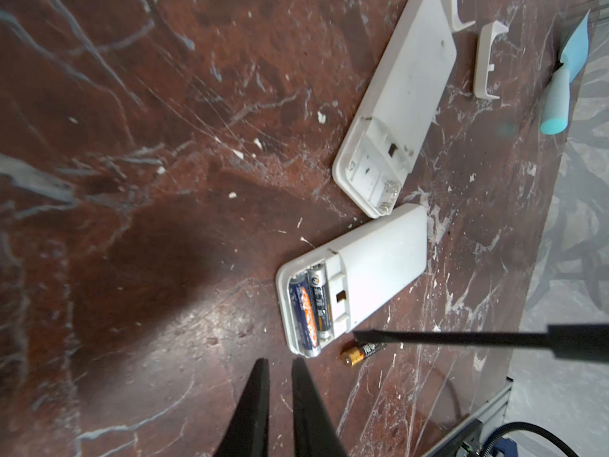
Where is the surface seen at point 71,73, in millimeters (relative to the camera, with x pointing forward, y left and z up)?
(73, 72, 45)

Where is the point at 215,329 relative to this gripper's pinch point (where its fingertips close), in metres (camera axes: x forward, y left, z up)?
(0.025, 0.033, 0.005)

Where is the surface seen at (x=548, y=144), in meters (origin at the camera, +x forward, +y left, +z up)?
(0.462, -0.399, 0.130)

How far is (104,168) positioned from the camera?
0.268 feet

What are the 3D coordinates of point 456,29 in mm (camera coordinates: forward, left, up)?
(194, -107, 133)

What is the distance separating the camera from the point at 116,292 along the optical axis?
0.294 ft

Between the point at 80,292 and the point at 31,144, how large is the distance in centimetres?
4.7

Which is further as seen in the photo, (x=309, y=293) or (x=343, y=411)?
(x=343, y=411)

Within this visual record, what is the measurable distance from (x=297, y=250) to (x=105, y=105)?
0.340 feet

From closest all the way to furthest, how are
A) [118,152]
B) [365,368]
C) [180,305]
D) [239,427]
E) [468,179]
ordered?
[239,427] → [118,152] → [180,305] → [365,368] → [468,179]

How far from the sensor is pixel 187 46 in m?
0.093

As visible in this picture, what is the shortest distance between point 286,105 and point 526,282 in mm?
612

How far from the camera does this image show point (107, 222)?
8.5 centimetres

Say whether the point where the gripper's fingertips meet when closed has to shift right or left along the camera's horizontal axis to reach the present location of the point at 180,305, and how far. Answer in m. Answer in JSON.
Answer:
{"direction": "left", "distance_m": 0.044}

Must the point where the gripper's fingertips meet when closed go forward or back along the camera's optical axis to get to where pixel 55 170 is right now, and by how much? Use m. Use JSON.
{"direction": "back", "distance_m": 0.020}

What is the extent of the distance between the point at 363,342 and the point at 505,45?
0.314 m

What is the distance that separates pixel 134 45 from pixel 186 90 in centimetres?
2.0

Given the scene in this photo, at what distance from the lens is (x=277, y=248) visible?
5.35 inches

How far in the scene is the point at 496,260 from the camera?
0.386 metres

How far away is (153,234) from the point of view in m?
0.095

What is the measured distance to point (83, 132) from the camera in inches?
3.02

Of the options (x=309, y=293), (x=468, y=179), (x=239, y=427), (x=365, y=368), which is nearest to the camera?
(x=239, y=427)

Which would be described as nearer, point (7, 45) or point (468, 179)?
point (7, 45)

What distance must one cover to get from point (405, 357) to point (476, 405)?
0.311 m

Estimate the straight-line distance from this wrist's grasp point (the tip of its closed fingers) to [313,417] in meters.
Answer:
0.030

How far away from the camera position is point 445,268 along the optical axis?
28.0cm

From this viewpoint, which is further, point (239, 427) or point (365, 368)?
point (365, 368)
